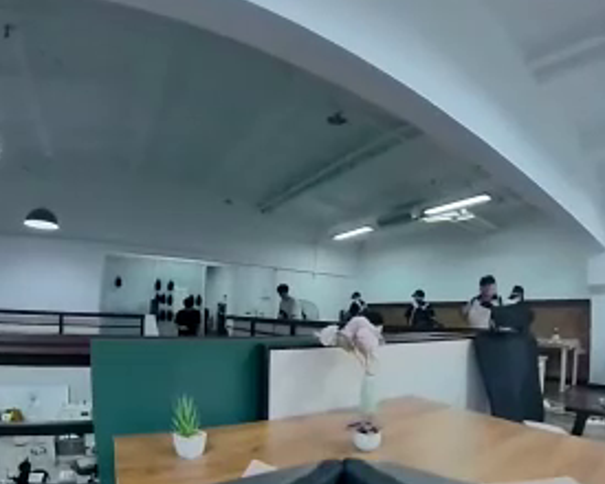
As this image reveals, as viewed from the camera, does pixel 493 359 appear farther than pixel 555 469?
Yes

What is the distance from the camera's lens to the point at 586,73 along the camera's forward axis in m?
2.538

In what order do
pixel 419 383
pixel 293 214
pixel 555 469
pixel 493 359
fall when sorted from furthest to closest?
1. pixel 293 214
2. pixel 493 359
3. pixel 419 383
4. pixel 555 469

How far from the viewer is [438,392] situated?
123.3 cm

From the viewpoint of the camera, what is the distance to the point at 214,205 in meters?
6.248

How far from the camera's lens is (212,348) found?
0.856 meters

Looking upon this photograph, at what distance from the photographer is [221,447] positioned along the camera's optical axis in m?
0.641

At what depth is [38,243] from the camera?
4.921 metres

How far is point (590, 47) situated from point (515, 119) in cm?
117.2

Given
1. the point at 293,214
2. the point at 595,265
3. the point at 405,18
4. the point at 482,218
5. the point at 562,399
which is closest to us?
the point at 405,18

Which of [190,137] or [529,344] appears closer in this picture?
[529,344]

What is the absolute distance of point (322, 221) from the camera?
6.825 m

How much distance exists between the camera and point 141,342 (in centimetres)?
77.0

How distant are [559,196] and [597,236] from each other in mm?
1615

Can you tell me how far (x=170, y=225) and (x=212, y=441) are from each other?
562.1 centimetres

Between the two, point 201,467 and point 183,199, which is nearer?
point 201,467

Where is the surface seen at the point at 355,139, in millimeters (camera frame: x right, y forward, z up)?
(712, 4576, 1439)

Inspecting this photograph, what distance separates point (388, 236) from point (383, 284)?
1.088 meters

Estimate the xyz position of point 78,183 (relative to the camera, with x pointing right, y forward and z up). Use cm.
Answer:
(-375.2, 516.7, 106.9)

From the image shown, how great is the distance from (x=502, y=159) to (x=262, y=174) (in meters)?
4.336

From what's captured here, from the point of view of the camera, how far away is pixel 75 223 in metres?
5.097

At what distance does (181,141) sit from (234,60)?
1.905m

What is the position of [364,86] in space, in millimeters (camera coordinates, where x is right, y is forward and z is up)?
(280, 1540, 752)
